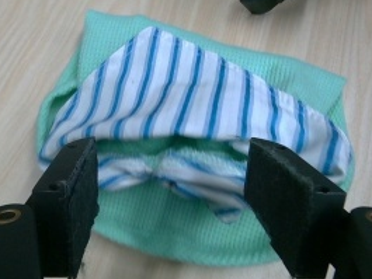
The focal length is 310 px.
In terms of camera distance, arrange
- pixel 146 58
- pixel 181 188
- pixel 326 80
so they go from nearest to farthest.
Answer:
pixel 181 188, pixel 146 58, pixel 326 80

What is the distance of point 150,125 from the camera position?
5.70 inches

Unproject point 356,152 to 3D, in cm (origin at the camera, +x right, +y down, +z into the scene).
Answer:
(10.1, 0.8, 19.6)

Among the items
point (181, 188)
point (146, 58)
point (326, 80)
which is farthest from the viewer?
point (326, 80)

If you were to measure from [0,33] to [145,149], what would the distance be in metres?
0.146

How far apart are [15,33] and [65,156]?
0.544 feet

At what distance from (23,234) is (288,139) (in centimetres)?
12.0

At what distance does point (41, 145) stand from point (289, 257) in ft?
0.470

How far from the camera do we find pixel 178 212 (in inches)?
6.50

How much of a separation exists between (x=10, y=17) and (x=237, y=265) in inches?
8.78

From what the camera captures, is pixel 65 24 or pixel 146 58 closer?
pixel 146 58

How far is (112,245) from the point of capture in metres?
0.159

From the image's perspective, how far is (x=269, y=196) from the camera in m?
0.093

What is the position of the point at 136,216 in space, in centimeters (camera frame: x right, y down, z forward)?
(-2.7, 4.2, 16.3)

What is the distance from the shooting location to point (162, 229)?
0.162 meters

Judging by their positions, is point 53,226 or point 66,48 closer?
point 53,226

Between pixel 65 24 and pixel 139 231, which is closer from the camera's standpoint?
pixel 139 231

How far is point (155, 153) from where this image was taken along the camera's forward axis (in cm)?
15.1

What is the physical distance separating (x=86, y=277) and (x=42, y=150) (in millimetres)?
71

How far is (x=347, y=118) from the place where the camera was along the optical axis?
0.671ft

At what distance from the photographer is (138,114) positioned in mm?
152

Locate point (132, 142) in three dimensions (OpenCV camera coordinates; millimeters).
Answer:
(-27, 1, 149)

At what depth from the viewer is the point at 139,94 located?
0.525 feet
